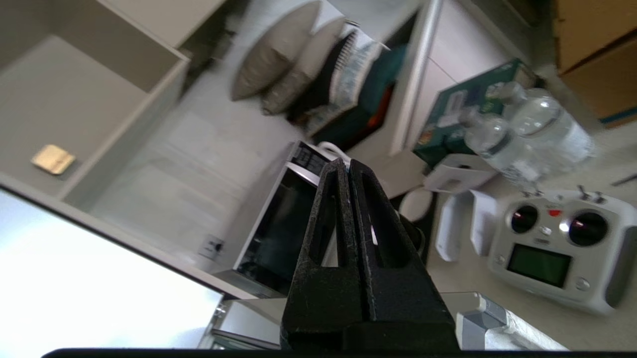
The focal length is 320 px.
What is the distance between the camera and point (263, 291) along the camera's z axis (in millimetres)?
985

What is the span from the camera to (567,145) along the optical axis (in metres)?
0.526

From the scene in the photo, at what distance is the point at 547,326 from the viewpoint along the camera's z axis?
451mm

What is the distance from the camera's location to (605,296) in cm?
39.3

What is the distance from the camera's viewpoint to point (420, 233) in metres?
0.771

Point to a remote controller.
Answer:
(562, 248)

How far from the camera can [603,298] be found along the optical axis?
0.393 m

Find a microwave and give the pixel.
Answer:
(278, 233)
